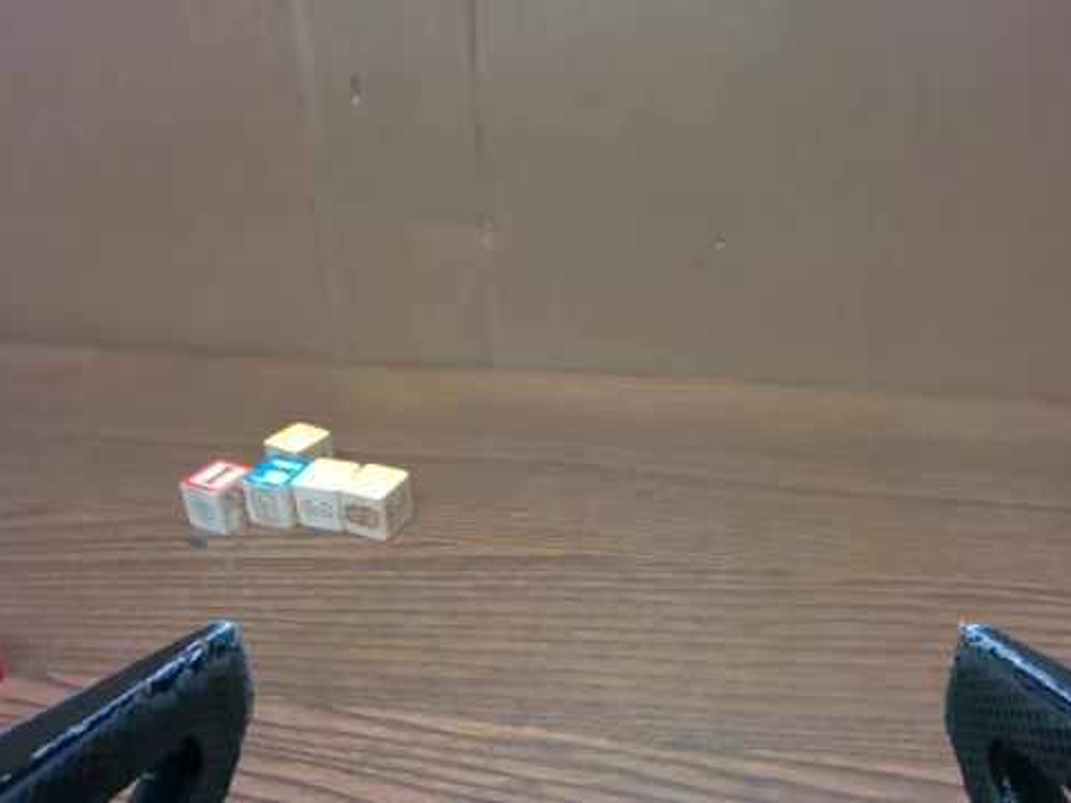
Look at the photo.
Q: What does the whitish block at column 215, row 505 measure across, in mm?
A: 35 millimetres.
